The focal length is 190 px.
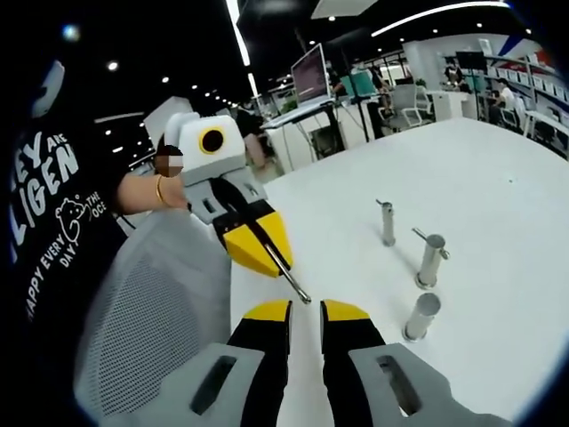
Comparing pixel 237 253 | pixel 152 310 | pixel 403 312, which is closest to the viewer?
pixel 237 253

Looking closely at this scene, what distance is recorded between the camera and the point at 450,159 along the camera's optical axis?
338 millimetres

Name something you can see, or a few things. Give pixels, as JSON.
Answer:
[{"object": "cotter pin", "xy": [297, 287]}]

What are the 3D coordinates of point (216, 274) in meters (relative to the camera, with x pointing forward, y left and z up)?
(0.309, 0.145, -0.103)

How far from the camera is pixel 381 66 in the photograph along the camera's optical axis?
11.305 ft

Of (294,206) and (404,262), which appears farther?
(294,206)

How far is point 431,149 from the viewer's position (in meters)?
0.407

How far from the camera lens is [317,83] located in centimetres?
60.0

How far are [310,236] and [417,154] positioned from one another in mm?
378

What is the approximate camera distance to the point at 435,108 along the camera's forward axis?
222.8 centimetres

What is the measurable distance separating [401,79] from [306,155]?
4.384 meters

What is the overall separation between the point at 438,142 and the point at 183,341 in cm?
76.8

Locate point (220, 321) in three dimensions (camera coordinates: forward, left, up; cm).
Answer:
(25.0, 12.0, -16.6)

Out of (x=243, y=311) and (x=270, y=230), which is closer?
(x=270, y=230)

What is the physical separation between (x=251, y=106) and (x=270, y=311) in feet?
17.640

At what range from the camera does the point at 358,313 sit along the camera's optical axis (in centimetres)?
8.2

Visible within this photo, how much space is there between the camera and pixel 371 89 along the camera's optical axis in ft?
4.500

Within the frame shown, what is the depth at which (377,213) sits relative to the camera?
0.957ft
